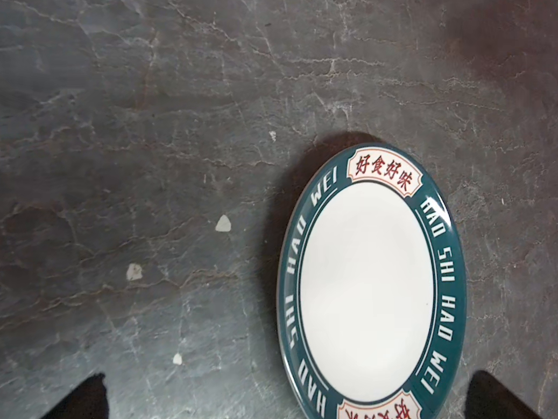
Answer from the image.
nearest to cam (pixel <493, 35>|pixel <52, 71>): Pixel <52, 71>
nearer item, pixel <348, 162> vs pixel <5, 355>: Pixel <5, 355>
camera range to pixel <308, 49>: 23.8 cm
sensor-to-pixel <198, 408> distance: 17.9 cm
